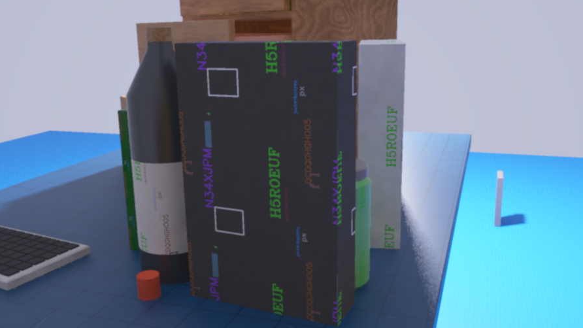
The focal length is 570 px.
point-to-point distance the box at 382,134–the cap at 148,285 ... 35.8 centimeters
the box at 382,134 depth estimate ... 77.1 centimeters
which nearer the spot at 302,96 vs the cap at 148,285 ... the spot at 302,96
sensor-to-bottle at 158,161 distance ... 67.3 centimeters
the spot at 166,200 to the bottle at 158,161 straight line ... 5.0 centimeters
depth to the spot at 166,200 ... 68.5 centimeters
